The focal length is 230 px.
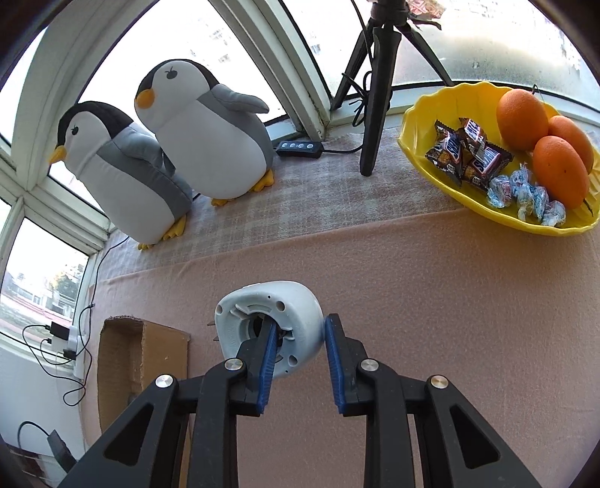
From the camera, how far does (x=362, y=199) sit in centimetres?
22.6

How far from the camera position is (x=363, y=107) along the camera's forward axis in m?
0.205

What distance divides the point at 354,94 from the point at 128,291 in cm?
51.5

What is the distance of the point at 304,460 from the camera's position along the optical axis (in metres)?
0.144

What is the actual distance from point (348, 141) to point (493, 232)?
201 mm

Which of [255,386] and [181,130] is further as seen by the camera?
[181,130]

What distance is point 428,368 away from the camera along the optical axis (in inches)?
5.58

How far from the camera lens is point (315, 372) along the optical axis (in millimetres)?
176

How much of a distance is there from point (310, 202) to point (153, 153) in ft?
0.744

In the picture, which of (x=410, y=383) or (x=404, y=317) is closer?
(x=410, y=383)

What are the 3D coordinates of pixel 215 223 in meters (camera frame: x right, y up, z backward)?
(-0.120, 0.052, -0.307)

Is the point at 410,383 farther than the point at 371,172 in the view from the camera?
No

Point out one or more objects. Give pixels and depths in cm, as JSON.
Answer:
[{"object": "pale grey plug adapter", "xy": [307, 325], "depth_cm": 10.9}, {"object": "cardboard box", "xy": [124, 360], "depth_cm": 26.5}]

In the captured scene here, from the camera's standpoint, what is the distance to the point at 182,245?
0.324 metres

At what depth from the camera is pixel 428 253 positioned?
17.5 centimetres

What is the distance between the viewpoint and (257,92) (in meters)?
0.265

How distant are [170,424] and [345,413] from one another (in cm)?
5.8

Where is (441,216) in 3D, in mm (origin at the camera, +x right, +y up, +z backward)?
(128, 41, -181)
